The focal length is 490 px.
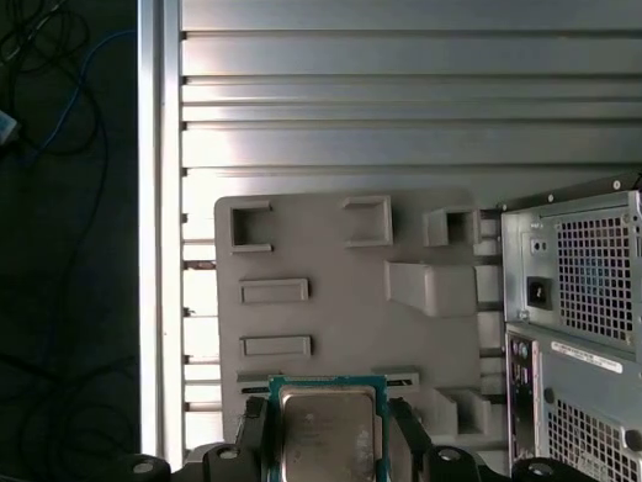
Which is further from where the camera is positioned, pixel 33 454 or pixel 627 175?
pixel 33 454

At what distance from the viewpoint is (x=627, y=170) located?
1.448 feet

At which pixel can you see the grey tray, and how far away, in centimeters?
(330, 259), 41.1 centimeters

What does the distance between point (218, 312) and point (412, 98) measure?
0.249m

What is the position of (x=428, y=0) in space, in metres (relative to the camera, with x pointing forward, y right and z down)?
(0.432, 0.095, -0.213)

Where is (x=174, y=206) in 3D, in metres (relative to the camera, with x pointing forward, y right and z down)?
(0.409, -0.125, -0.029)

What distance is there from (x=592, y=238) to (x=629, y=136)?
178 mm

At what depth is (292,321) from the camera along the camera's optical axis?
0.407 metres

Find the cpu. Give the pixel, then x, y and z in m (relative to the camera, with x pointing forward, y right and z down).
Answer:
(328, 438), at (0.152, 0.002, 0.061)

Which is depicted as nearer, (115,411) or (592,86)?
(592,86)

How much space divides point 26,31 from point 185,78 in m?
1.100

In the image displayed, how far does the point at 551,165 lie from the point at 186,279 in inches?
13.10

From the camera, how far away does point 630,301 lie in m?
0.291

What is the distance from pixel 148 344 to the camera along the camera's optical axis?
1.324 ft

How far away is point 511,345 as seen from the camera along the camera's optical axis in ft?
1.338

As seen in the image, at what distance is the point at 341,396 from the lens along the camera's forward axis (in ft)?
0.498

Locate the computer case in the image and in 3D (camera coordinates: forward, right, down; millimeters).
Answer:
(595, 301), at (327, 179, 39)

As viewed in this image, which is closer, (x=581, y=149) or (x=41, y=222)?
(x=581, y=149)

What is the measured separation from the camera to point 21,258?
3.902 ft

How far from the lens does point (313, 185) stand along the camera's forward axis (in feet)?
1.376
